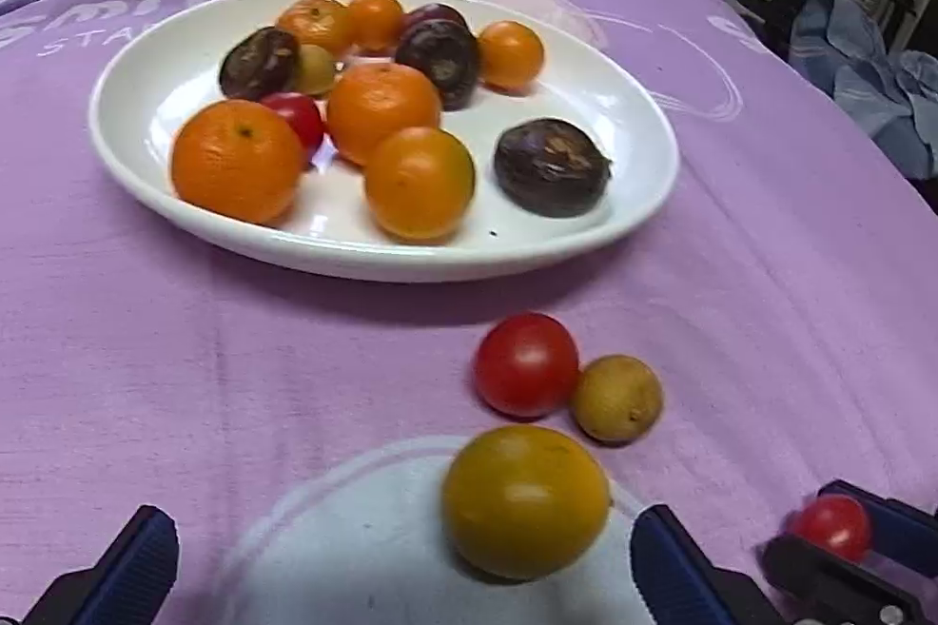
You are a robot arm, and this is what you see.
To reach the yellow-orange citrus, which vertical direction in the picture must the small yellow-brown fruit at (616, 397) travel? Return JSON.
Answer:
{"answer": "down"}
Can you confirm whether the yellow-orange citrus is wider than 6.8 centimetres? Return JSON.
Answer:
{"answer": false}
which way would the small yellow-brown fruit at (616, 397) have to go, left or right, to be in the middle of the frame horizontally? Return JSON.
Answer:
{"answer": "left"}
